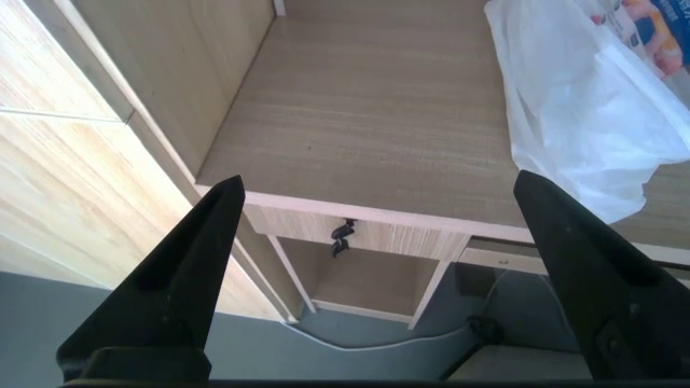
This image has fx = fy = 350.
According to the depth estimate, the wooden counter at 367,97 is 0.45 m from the camera.
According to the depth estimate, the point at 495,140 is 0.40 m from the camera.
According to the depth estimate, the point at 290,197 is 0.37 m from the camera.
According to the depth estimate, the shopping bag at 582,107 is 0.29 m from the camera.
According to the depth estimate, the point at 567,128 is 0.29 m from the camera.
